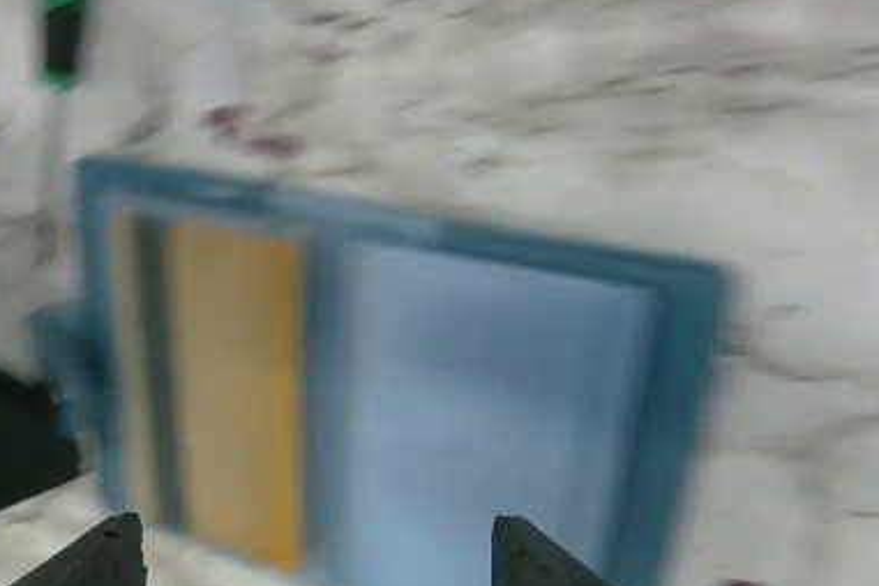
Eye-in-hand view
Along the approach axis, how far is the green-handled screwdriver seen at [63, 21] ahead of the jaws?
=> roughly 12.7 cm
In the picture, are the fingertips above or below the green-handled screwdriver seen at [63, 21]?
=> below
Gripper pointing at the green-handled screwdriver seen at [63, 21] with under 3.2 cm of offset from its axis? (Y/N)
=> N
